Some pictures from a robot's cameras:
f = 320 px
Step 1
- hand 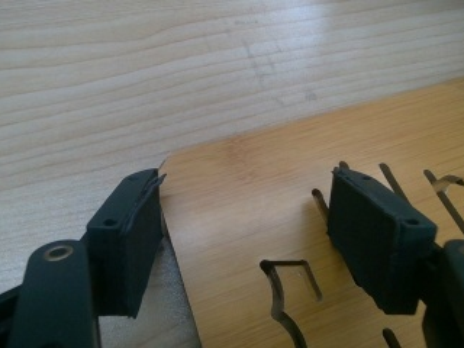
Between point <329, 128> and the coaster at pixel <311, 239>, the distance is 0.057 m.
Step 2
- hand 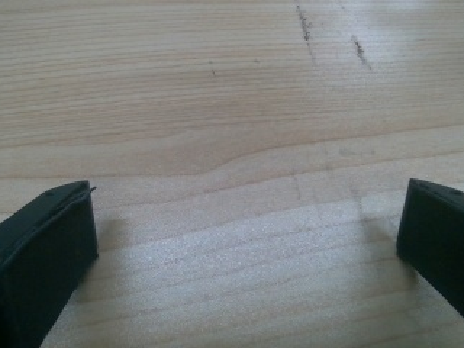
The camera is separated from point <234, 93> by 0.125 m.
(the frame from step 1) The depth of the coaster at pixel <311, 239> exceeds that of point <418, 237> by 0.027 m.
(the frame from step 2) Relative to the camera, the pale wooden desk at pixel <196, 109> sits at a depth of 0.120 m.
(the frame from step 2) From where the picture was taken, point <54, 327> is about 0.084 m away.
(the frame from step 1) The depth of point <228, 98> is 0.144 m.
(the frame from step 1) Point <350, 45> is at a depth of 0.169 m.
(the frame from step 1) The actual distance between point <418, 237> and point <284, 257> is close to 0.048 m.
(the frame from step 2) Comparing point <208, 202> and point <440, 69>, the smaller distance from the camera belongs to point <208, 202>.
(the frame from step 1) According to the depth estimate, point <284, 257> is 0.108 m from the camera.
